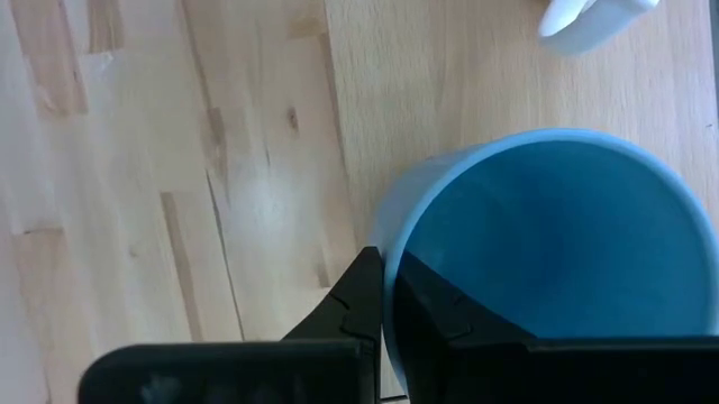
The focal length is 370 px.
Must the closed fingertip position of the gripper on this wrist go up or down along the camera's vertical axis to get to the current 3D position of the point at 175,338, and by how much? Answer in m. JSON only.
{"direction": "down", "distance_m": 0.107}

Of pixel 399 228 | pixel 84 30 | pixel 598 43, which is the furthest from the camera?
pixel 84 30

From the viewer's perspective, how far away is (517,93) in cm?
18.5

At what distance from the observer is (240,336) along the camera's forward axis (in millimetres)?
330

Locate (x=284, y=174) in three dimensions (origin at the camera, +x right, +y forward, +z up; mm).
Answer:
(-65, 326, 22)

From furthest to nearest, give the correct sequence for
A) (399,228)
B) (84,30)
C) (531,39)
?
(84,30) > (531,39) > (399,228)

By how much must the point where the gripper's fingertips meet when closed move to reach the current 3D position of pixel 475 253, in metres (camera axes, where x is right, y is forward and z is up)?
(0.042, 0.054, -0.005)

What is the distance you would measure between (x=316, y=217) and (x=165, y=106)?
163 mm

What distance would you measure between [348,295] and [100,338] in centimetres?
35.5

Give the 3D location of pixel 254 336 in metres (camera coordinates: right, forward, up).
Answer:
(-0.094, 0.331, -0.124)

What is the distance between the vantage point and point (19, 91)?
0.310 metres

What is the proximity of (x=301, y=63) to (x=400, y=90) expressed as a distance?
0.557ft

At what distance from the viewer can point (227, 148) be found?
32.2cm

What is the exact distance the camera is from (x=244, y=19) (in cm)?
31.8

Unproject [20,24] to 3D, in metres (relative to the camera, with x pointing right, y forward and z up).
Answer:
(-0.286, 0.308, 0.149)

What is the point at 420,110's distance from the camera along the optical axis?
0.184 m

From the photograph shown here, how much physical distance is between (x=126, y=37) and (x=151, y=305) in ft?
0.776

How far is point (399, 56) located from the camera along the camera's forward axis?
0.182m

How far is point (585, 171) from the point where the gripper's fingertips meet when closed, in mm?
65

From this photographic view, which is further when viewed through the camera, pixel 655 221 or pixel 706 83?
pixel 706 83

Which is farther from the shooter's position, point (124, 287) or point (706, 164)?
point (124, 287)

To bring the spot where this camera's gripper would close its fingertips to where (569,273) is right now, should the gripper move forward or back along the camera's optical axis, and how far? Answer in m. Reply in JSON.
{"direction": "forward", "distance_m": 0.026}

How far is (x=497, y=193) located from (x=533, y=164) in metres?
0.026

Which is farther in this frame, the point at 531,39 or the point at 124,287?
the point at 124,287

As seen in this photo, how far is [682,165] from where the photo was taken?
18.8 cm

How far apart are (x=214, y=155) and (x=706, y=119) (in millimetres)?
335

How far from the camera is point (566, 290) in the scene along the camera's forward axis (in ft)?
0.442
